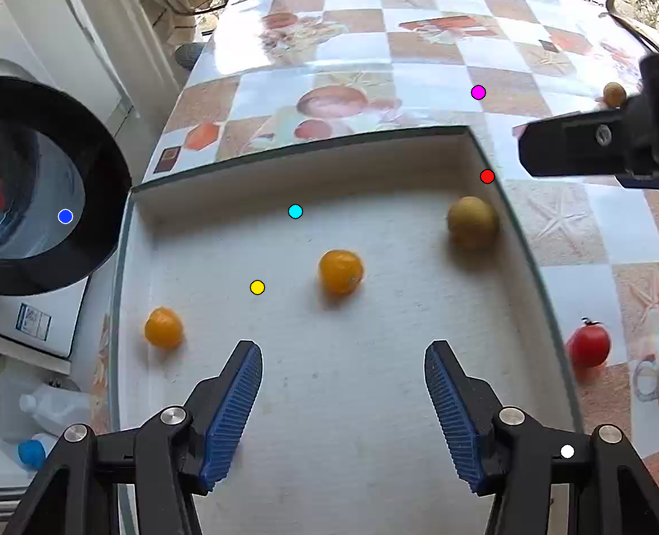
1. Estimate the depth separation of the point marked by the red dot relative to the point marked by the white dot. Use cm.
10.7 centimetres
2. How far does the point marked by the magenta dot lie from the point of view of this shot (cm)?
23.7 centimetres
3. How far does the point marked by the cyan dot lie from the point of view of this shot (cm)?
20.3 centimetres
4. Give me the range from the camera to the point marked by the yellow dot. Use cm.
18.6 centimetres
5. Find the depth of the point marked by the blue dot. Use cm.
50.8 centimetres
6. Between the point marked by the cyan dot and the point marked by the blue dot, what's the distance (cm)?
56.3 centimetres
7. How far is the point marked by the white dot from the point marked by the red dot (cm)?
14.5 centimetres
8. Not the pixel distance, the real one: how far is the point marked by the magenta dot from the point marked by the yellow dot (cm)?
22.4 centimetres
